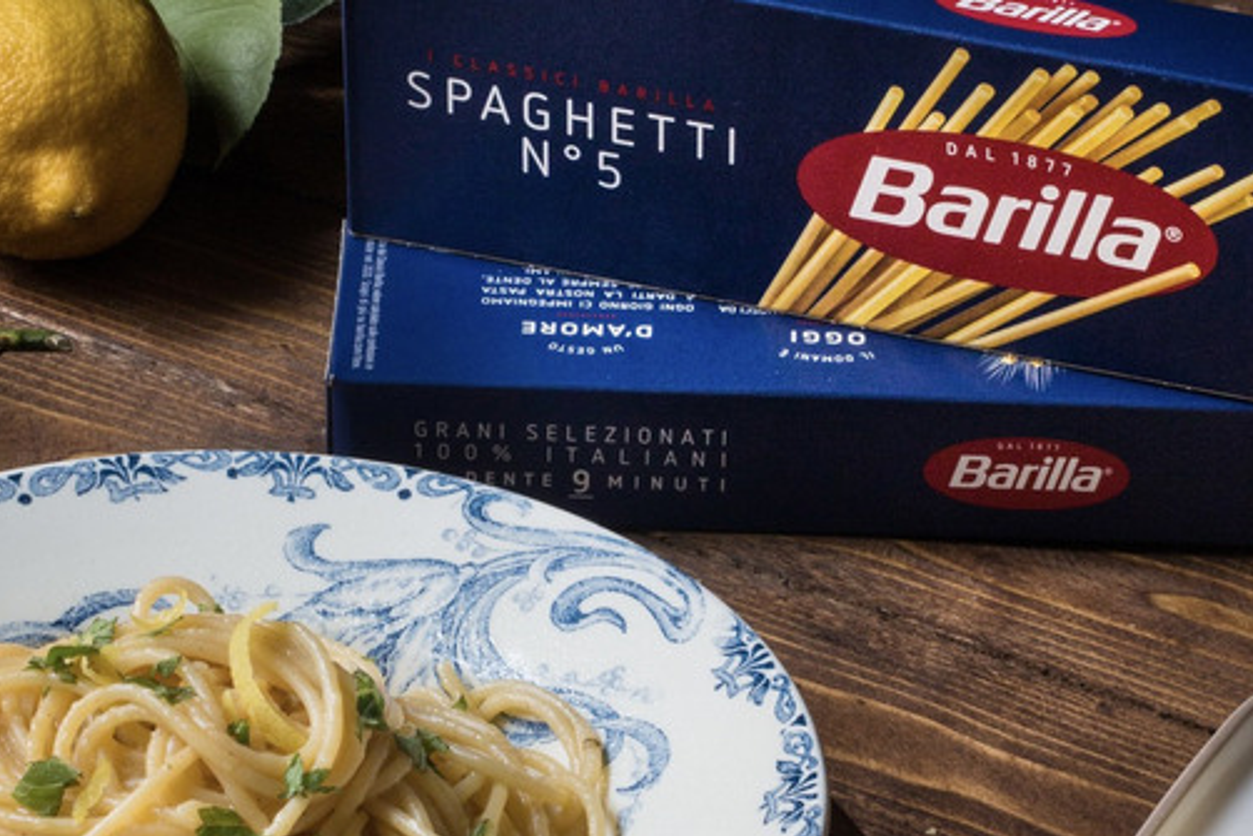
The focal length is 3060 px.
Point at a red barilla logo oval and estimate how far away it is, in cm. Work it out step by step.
Pixel: (1004, 210)
Edge pixels: (799, 175), (1214, 250)
Span in the image = √((1214 - 799)² + (250 - 175)²) = 422 px
Actual span ≈ 9.2 cm
Distance = focal length × actual span / span in the image = 3060 × 9.2 / 422 = 66.7 cm
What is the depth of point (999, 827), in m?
0.604
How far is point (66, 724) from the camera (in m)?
0.543
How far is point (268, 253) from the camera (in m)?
0.760
